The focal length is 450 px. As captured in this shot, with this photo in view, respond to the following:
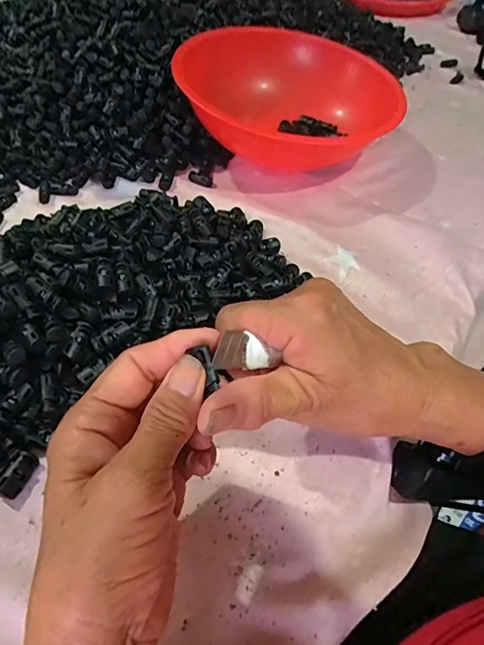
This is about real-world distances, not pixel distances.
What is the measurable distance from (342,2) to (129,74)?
0.351 meters

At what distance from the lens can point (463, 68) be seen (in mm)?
677

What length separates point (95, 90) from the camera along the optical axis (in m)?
0.502

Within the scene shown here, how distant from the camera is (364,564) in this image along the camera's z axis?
261mm

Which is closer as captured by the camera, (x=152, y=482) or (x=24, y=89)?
(x=152, y=482)

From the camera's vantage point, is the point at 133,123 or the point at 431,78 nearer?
the point at 133,123

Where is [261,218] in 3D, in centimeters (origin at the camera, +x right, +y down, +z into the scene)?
(1.9, -10.1, 43.5)

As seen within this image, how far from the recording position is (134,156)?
19.21 inches

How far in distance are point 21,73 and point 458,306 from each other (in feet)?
1.734

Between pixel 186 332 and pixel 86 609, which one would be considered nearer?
pixel 86 609

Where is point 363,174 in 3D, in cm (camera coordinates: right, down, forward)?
(13.6, -16.6, 50.3)

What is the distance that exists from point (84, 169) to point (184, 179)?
0.106 meters

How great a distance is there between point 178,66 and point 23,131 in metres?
0.189

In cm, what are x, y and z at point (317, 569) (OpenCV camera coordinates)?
(4.1, 13.6, 24.6)

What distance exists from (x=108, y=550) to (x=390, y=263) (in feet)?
1.095

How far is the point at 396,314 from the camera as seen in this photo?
0.364 meters

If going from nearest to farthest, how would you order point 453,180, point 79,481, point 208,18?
point 79,481
point 453,180
point 208,18

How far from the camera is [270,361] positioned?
23.1 centimetres

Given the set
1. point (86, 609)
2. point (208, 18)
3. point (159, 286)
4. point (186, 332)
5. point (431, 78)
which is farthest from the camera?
point (431, 78)

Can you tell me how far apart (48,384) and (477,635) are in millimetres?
274

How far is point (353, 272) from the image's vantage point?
39.2 cm

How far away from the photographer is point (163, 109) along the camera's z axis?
1.648 ft

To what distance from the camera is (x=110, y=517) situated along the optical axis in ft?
0.530
